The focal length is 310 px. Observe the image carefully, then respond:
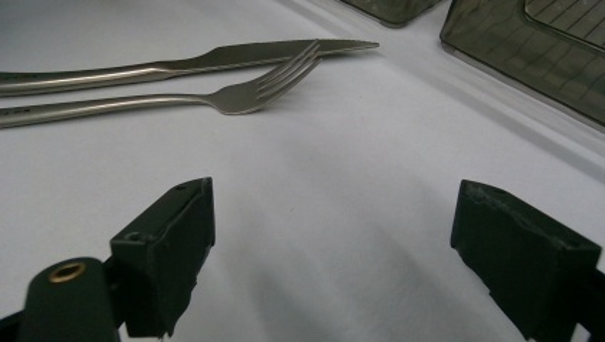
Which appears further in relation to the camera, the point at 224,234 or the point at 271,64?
the point at 271,64

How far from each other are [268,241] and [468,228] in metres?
0.070

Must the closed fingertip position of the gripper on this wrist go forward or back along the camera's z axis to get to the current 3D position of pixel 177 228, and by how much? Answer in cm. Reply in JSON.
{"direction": "back", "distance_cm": 4.4}

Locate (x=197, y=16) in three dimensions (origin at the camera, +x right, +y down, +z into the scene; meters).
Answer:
(-0.073, -0.108, 0.216)

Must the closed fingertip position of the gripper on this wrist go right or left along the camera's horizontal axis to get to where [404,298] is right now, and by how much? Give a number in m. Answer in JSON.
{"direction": "right", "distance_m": 0.027}

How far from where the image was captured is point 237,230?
0.124m

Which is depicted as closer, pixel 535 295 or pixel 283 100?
pixel 535 295

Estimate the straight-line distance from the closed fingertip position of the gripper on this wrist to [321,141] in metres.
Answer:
0.041

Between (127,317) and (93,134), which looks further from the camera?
(93,134)

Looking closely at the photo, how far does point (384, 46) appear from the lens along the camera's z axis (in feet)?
0.617

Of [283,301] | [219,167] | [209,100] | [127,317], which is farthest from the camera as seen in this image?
[209,100]

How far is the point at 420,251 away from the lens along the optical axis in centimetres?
11.6

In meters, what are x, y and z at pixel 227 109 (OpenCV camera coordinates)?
(-0.038, -0.032, 0.159)

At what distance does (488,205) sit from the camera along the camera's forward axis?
0.240ft

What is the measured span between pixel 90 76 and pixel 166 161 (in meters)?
0.080

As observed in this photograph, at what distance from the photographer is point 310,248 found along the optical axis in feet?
0.388

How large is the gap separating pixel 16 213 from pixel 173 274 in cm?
11.4

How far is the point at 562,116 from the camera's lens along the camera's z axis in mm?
152

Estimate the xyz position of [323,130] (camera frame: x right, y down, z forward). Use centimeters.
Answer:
(1.0, -2.0, 15.2)

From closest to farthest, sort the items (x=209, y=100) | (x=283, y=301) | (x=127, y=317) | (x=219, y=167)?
(x=127, y=317) < (x=283, y=301) < (x=219, y=167) < (x=209, y=100)

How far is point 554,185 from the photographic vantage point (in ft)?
0.426

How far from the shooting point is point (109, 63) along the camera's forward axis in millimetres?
189

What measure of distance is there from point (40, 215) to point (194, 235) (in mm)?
99

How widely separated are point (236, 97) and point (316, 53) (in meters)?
0.049

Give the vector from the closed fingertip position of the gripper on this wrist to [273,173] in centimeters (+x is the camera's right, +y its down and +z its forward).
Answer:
(-2.2, -0.6, 2.6)

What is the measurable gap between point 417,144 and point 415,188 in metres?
0.025

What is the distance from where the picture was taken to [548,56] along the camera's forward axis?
0.477ft
